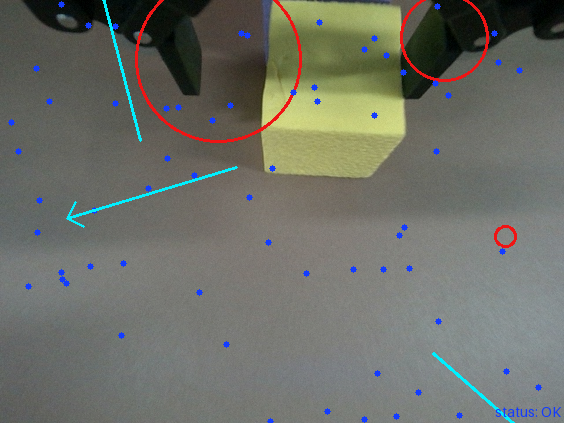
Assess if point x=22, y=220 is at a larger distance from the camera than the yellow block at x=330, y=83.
Yep
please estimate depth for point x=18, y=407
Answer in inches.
About 6.4 inches
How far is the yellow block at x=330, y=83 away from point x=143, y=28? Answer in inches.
About 2.9 inches
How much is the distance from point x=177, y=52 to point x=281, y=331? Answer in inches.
About 5.3 inches
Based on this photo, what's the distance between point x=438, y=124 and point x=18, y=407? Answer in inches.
About 10.5 inches
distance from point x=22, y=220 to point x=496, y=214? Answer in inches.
About 10.3 inches
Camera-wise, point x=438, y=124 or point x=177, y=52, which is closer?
Point x=177, y=52
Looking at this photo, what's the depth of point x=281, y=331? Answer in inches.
About 6.9 inches
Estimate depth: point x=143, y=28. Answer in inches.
About 3.9 inches
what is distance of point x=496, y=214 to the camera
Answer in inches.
About 7.6 inches
